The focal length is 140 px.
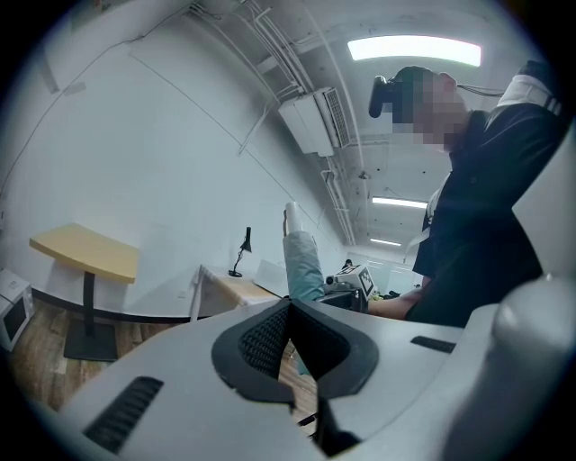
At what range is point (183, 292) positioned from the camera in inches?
44.69

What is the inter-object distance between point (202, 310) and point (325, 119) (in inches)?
112.27

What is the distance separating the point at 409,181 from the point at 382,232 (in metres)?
3.464

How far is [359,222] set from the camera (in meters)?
5.448

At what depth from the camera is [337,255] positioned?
17.686ft

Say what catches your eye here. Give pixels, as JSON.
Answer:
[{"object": "umbrella", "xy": [301, 262]}]

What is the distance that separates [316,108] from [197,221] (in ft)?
6.205

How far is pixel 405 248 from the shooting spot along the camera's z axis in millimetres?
4939

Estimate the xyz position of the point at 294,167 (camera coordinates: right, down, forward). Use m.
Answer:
(0.106, -1.140, 2.296)

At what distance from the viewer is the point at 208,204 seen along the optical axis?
49.85 inches

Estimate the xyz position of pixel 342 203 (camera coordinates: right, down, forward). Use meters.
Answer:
(1.280, -0.639, 3.089)

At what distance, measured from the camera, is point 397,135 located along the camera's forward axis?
1.594m

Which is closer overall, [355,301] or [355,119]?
[355,301]

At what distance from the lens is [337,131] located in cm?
154.9

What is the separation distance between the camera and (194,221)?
46.54 inches

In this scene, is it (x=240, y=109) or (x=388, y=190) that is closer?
(x=240, y=109)

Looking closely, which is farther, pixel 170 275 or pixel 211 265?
pixel 211 265

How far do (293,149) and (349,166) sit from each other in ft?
5.414
